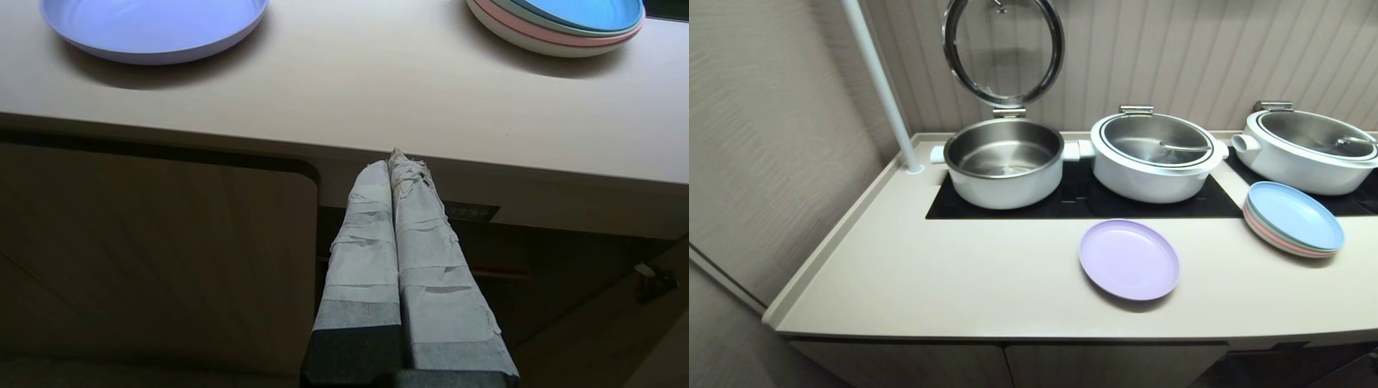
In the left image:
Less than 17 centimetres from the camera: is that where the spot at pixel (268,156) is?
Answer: No.
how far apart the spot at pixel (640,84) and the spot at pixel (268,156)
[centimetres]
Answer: 38 centimetres.
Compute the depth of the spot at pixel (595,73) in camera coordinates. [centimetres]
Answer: 39 centimetres.
